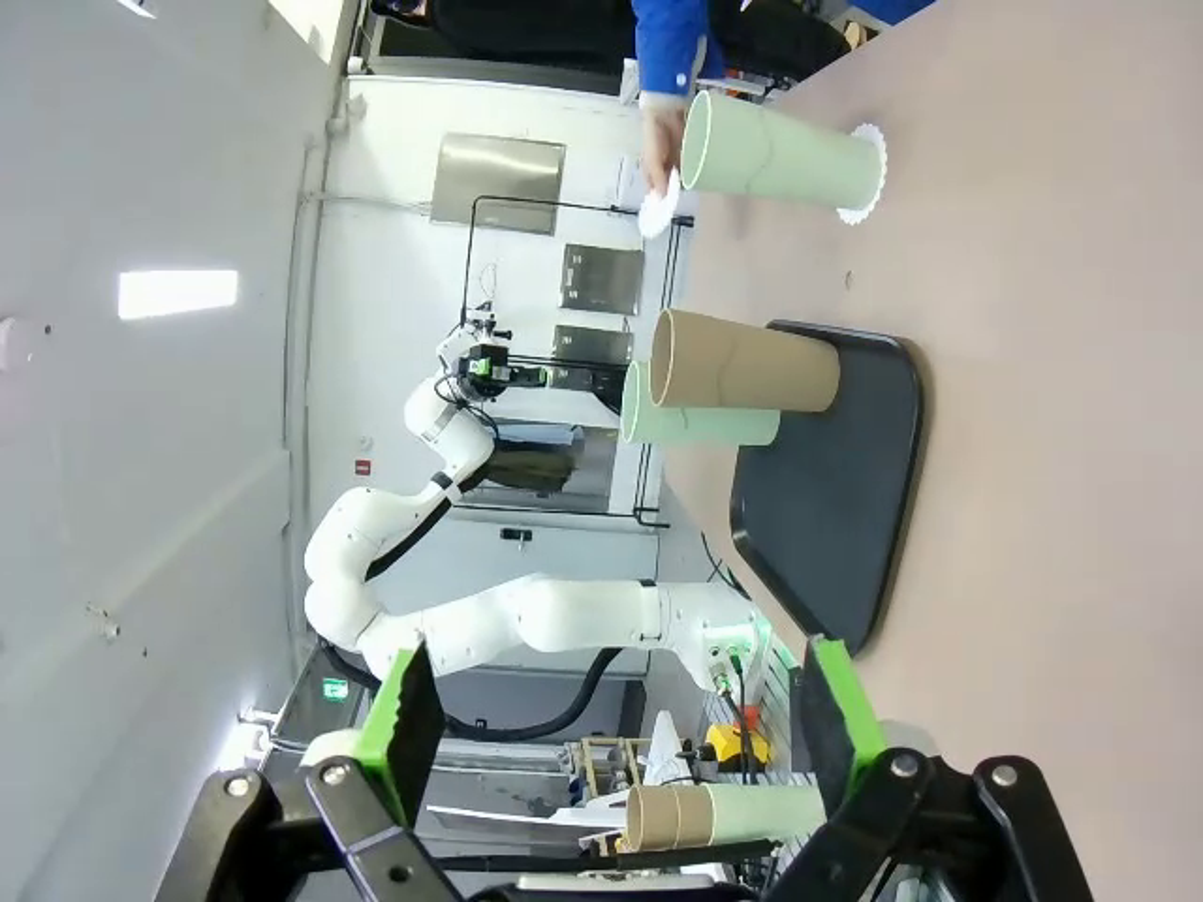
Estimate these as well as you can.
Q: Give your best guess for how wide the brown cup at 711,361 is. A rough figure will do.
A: 0.07 m
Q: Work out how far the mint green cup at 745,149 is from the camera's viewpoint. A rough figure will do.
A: 0.48 m
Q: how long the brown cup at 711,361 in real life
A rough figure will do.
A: 0.17 m
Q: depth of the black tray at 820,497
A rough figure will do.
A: 0.60 m
